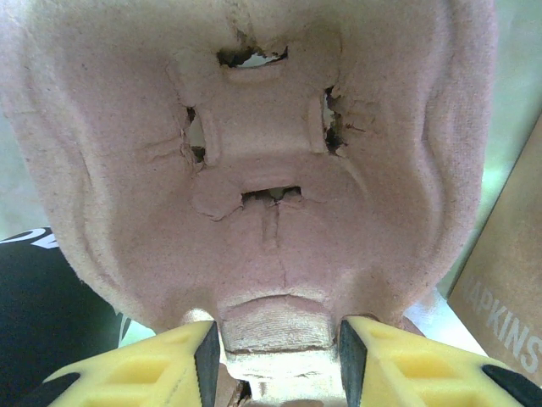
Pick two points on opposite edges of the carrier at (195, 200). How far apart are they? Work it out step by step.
Actual size: about 10.5 cm
Edges: (42, 200), (478, 200)
Size in the image = 478 - 42 = 436 px
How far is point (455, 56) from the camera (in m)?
0.07
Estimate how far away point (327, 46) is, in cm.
9.9
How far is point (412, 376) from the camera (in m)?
0.07
